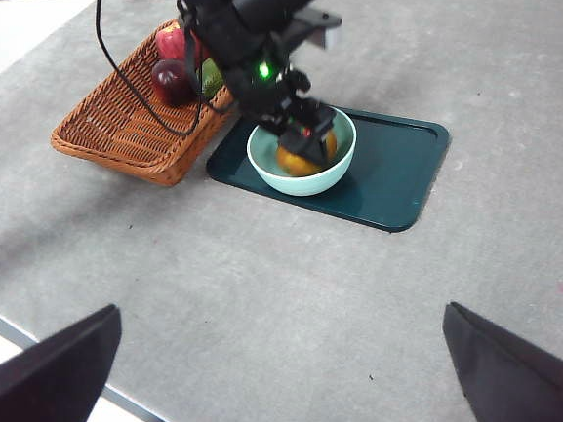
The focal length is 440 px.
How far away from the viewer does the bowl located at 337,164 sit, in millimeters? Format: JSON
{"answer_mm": 457}
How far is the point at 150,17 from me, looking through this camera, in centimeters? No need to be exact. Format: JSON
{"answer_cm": 83}
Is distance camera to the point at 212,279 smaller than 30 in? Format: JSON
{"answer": true}
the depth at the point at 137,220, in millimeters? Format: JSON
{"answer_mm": 527}
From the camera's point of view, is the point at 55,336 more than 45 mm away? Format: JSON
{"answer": true}
